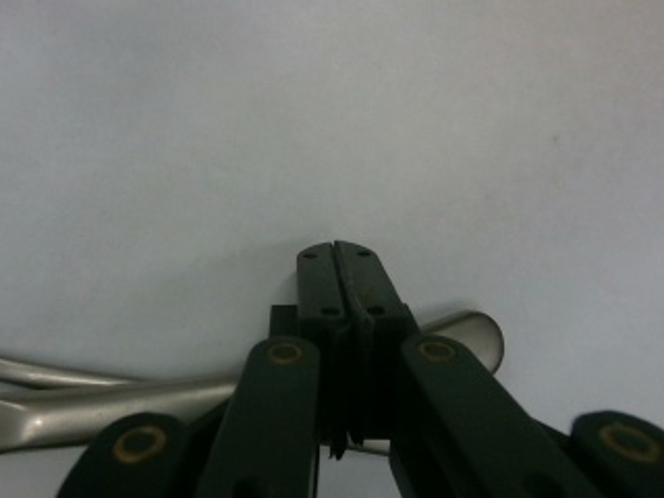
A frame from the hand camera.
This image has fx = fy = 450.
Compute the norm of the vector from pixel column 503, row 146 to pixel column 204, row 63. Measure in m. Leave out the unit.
0.079
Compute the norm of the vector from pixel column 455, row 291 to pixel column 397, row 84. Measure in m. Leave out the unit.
0.055
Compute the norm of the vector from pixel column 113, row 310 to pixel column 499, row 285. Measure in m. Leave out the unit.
0.096
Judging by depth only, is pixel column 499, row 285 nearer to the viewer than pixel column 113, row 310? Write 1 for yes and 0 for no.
0
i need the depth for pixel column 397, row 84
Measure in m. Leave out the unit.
0.116
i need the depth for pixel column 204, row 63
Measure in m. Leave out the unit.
0.104
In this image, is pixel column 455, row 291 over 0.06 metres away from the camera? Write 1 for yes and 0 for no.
1
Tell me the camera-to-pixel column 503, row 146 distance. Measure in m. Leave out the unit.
0.123
